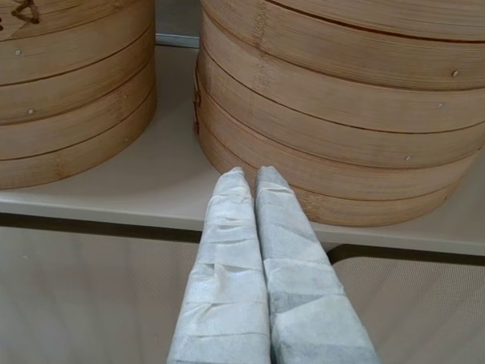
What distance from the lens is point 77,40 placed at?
0.933ft

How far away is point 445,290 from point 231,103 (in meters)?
0.25

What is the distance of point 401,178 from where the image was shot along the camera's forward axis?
0.949ft

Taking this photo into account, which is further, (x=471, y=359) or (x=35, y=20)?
(x=471, y=359)

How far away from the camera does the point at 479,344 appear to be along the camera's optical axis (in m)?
0.45

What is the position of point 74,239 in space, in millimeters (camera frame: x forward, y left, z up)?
(342, 141, -48)

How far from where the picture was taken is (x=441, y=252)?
0.34 metres

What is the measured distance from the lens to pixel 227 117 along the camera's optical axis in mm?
316

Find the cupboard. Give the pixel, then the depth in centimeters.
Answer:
[56, 322], 45.0 centimeters

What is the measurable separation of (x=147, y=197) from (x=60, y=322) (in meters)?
0.22

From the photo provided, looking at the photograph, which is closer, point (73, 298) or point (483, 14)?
point (483, 14)

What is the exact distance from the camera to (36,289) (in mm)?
400

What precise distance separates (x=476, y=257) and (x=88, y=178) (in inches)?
12.76

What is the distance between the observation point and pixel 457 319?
41.3cm

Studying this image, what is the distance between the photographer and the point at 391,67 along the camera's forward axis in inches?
9.23

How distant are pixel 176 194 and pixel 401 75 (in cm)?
19.0

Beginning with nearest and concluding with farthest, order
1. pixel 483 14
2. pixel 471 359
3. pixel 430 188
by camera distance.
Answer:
pixel 483 14 < pixel 430 188 < pixel 471 359

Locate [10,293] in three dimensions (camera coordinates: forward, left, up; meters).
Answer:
(0.409, 0.237, -0.114)
